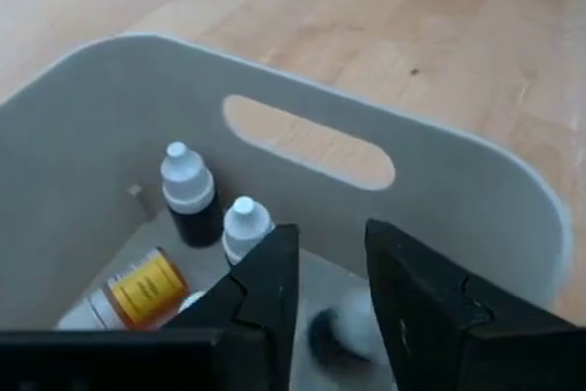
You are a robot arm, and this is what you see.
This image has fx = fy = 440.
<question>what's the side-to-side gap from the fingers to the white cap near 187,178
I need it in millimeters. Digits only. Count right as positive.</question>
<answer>-42</answer>
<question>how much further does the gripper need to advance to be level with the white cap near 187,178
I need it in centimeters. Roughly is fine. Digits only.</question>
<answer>3</answer>
